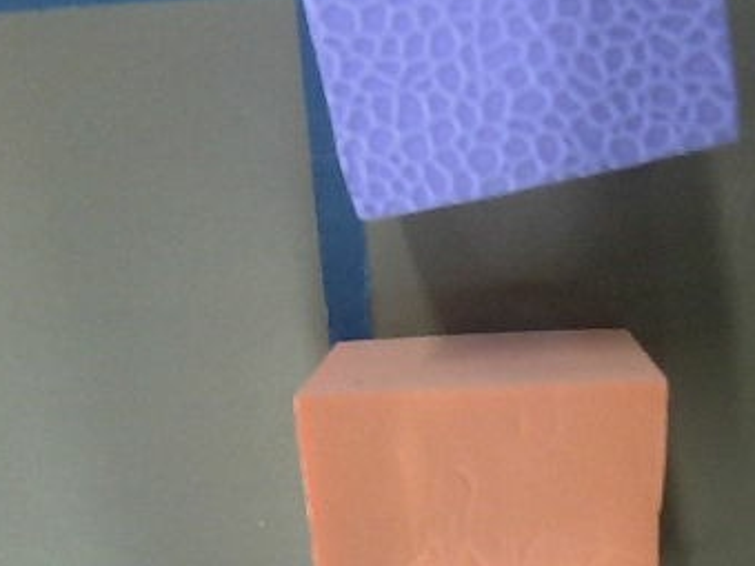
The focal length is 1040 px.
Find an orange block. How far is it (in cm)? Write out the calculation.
Position in the image: (485, 469)
Endpoints: (312, 533), (658, 517)
Span in pixels = sqrt((658 - 312)^2 + (533 - 517)^2) = 346 px
Actual span: about 5.8 cm
Distance = focal length * actual span / span in pixels = 1040 * 5.8 / 346 = 17.4 cm
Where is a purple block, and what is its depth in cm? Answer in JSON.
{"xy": [514, 43], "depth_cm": 15.0}
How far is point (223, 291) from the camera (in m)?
0.223
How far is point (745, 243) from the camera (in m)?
0.220
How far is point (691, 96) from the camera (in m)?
0.152
